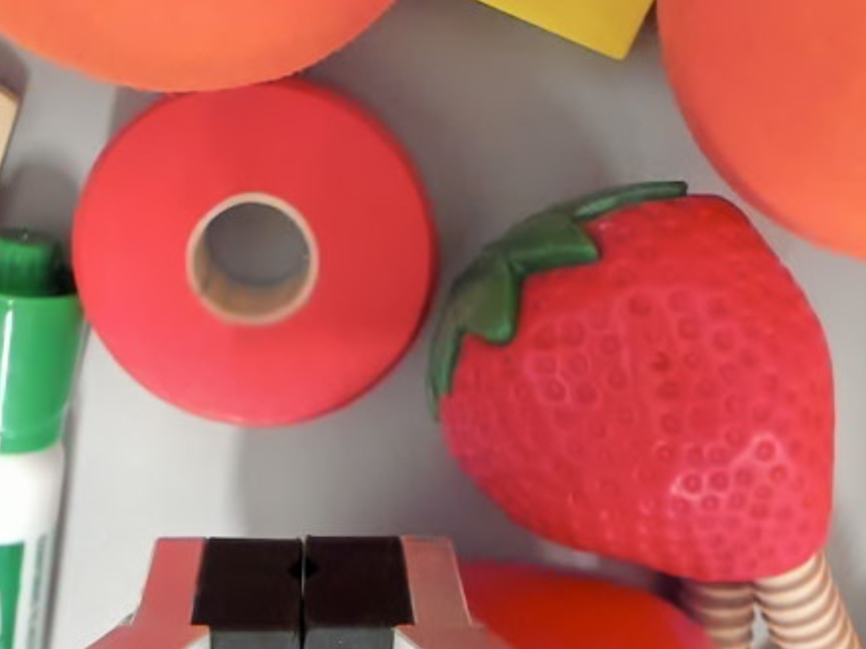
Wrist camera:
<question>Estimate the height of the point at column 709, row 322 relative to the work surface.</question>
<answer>3 centimetres</answer>
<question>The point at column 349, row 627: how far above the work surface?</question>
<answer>5 centimetres</answer>
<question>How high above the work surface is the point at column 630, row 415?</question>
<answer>4 centimetres</answer>
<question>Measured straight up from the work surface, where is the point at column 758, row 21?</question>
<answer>4 centimetres</answer>
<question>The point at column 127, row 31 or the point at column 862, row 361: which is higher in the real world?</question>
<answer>the point at column 127, row 31</answer>
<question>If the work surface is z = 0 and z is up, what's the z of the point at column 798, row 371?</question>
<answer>4 centimetres</answer>
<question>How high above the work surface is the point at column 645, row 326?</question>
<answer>3 centimetres</answer>
